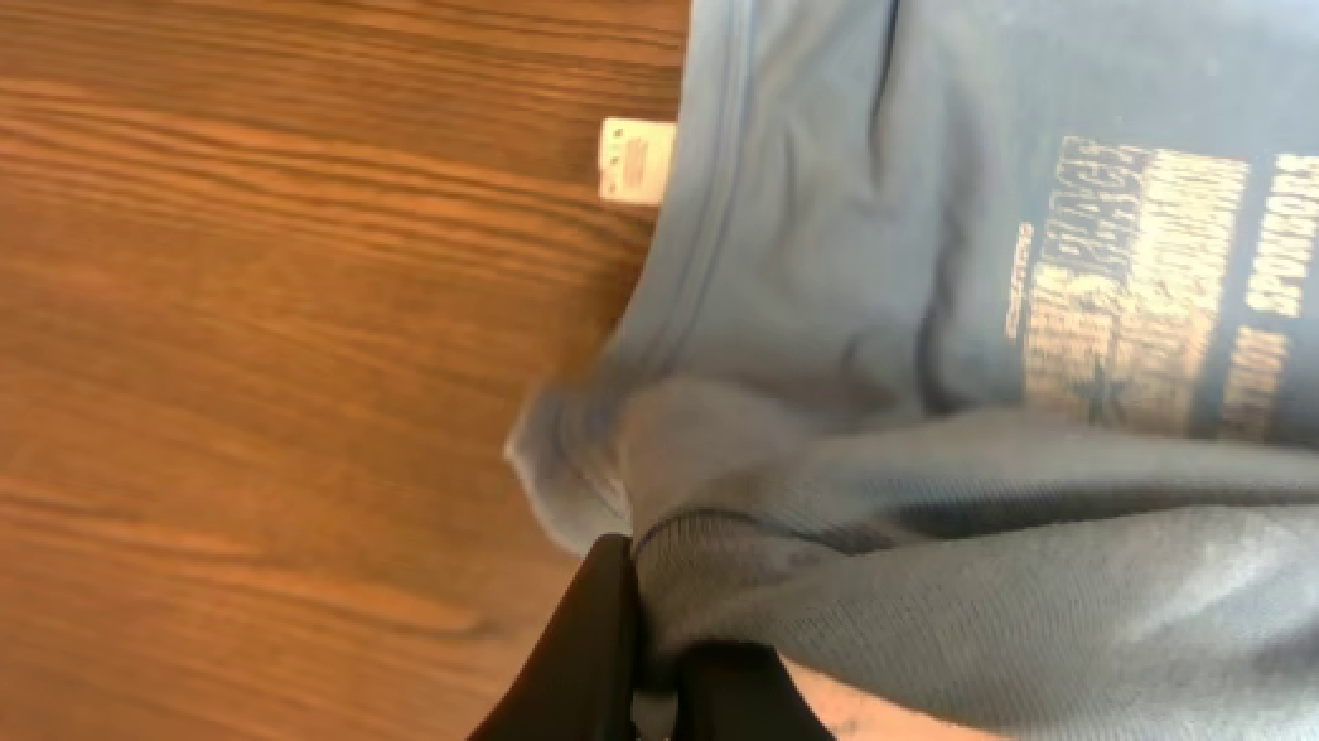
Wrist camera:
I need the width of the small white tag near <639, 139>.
approx. 2.3 centimetres
